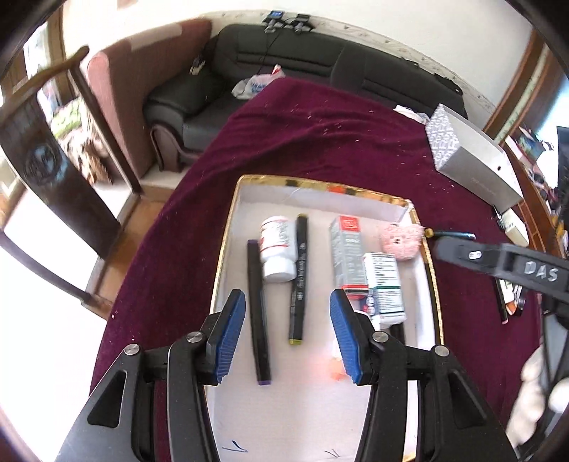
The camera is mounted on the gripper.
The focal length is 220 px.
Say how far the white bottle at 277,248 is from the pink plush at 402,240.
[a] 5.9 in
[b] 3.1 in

[a] 5.9 in

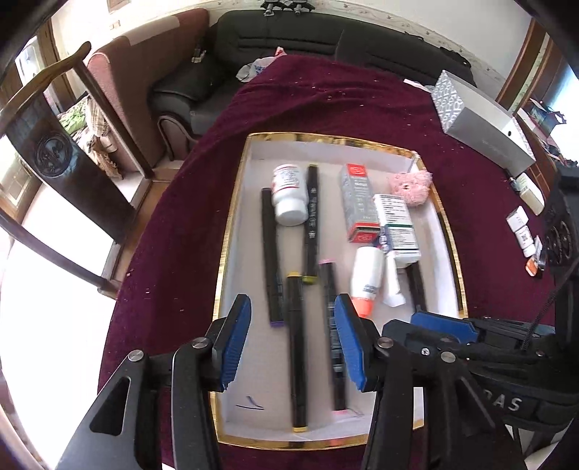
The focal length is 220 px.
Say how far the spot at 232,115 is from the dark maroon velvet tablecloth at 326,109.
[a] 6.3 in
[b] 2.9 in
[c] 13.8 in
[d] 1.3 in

[a] 6.3 in

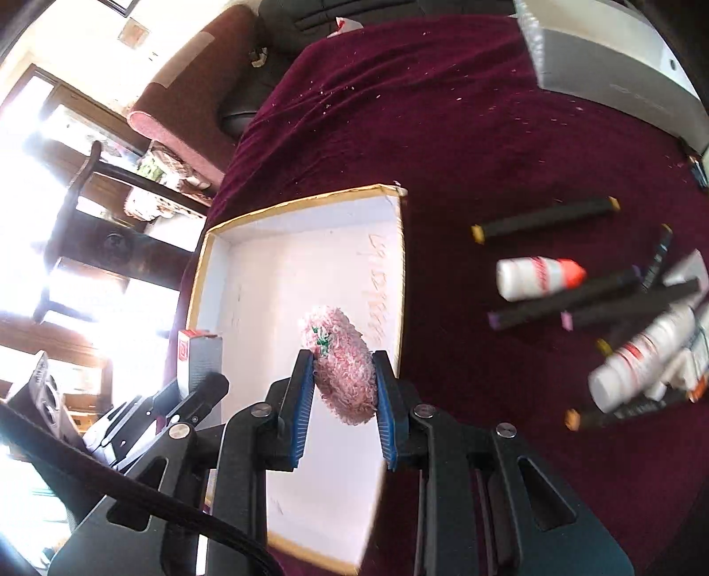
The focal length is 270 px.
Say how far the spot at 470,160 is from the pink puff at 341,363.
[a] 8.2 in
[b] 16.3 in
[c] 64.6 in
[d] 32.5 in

[a] 8.2 in

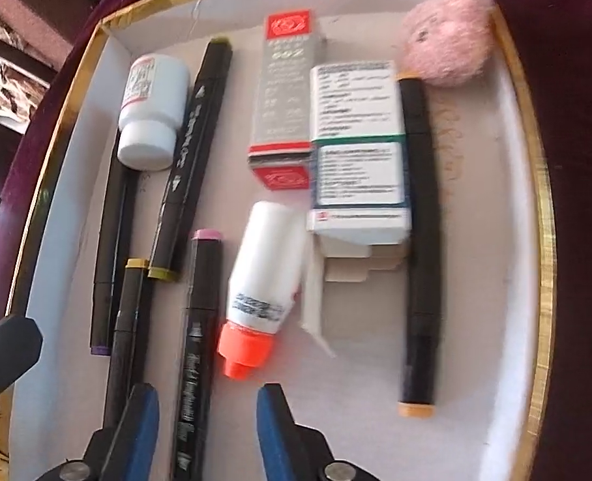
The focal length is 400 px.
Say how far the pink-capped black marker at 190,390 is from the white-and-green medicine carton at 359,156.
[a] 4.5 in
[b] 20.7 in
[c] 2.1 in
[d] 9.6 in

[a] 4.5 in

